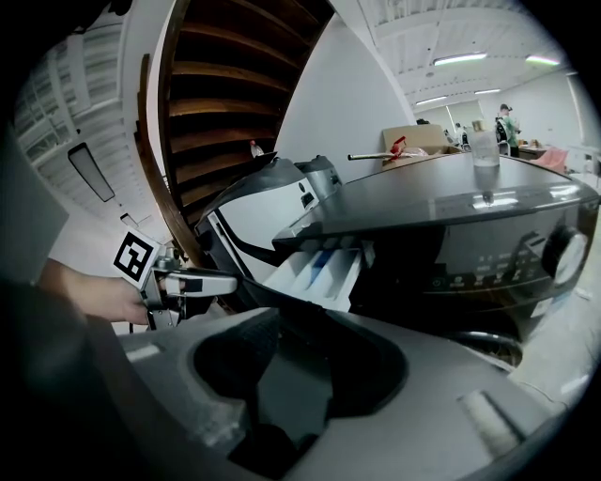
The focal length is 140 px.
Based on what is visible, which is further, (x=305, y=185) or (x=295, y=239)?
(x=305, y=185)

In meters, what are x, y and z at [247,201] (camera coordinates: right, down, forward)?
(-0.204, -0.151, 0.523)

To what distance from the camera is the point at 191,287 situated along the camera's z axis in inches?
6.32

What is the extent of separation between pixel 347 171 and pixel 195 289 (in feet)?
5.615

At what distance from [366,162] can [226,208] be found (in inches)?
57.50

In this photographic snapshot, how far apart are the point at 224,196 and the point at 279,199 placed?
0.243 meters

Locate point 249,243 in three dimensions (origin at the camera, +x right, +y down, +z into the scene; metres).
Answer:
(-0.221, 0.016, 0.599)

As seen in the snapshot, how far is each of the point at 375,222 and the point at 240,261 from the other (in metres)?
0.651

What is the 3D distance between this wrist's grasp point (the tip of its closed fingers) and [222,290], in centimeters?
12.7

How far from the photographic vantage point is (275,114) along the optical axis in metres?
1.260

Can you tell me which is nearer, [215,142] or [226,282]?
[226,282]

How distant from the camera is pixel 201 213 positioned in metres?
1.483

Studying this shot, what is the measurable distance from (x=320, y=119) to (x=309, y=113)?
0.152 metres

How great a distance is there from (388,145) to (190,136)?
171.5cm

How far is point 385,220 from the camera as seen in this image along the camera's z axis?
0.160 meters

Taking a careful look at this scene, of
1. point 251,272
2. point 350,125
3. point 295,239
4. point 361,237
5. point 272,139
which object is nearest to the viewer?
point 361,237

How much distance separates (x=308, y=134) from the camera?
1407 mm

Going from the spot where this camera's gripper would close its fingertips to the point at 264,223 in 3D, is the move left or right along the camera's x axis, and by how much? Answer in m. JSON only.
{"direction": "left", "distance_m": 0.136}

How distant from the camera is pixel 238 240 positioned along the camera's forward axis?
2.002ft

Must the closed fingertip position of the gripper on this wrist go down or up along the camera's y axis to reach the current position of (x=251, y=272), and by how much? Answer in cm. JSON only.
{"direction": "down", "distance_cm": 11.3}

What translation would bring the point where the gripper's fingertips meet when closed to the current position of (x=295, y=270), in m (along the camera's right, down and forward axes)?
(-0.002, 0.008, 0.178)

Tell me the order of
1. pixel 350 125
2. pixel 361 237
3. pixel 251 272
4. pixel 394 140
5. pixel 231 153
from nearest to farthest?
pixel 361 237
pixel 251 272
pixel 394 140
pixel 350 125
pixel 231 153

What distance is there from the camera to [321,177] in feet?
3.630

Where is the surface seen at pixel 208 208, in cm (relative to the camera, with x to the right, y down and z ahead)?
(-45.1, -15.9, 62.5)

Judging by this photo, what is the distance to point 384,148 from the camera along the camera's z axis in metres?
1.156

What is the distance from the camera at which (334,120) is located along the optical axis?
3.953 ft

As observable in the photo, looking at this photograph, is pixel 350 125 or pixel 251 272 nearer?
pixel 251 272
